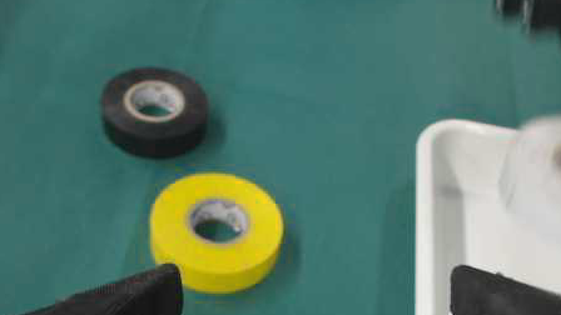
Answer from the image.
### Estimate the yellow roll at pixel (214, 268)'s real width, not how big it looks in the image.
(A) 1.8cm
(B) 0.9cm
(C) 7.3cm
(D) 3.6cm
(C) 7.3cm

